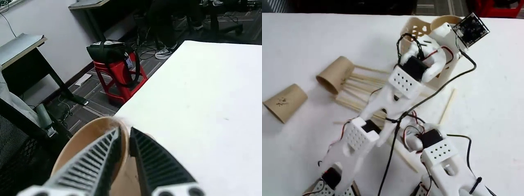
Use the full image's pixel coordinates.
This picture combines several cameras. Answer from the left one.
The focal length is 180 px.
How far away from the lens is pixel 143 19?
2.217 m

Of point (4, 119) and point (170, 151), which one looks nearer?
point (170, 151)

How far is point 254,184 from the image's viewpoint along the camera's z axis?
259mm

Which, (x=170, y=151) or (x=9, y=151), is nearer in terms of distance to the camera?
(x=170, y=151)

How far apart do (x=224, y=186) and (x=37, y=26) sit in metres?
2.029

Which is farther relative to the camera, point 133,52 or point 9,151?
point 133,52

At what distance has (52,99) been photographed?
6.867ft

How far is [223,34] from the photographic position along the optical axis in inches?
69.22

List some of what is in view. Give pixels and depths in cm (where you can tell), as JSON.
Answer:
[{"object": "red plastic stool", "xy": [121, 81], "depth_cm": 145.1}, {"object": "tan round paper cup", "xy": [80, 138]}, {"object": "black bag", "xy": [111, 51], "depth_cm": 132.3}]

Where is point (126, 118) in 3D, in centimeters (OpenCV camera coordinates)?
(-1.2, 4.8, 43.7)

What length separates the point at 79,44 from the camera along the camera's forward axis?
212.9 cm

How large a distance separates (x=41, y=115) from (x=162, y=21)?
1.497 m

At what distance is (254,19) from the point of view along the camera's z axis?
5.792ft

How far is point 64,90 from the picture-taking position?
1934mm

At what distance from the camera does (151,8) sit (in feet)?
5.685

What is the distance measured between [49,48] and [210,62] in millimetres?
1844

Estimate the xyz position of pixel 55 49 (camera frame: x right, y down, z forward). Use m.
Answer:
(-0.805, -0.523, 1.971)

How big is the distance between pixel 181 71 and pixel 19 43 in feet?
4.982
